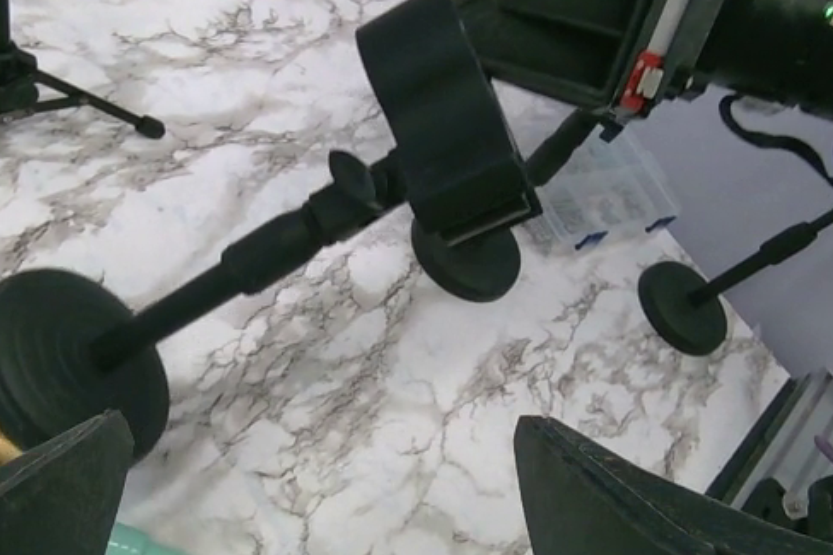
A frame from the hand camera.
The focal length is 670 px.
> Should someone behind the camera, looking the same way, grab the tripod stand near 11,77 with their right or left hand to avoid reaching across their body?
left
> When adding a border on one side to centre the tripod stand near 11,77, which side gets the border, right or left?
left
